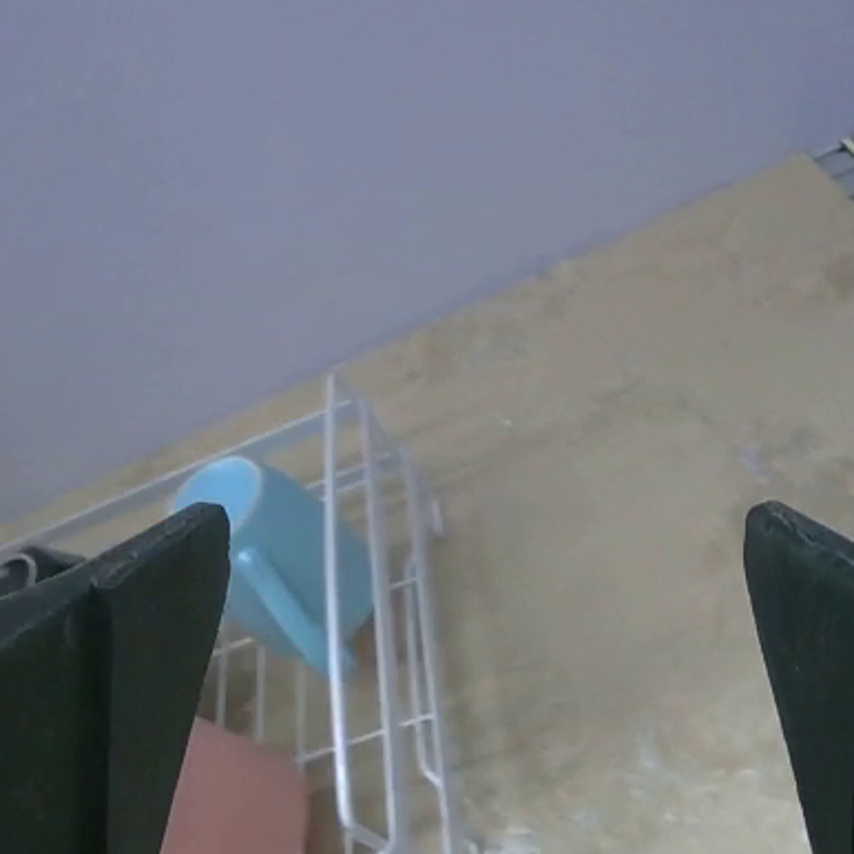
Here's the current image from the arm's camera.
my fingertips and the pink tumbler: how far apart? Use m. Leave out the unit. 0.307
how far till the fingertips are even with the light blue mug
Use m. Leave out the unit. 0.156
Would the gripper have to move left or right to meet the rack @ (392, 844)? left
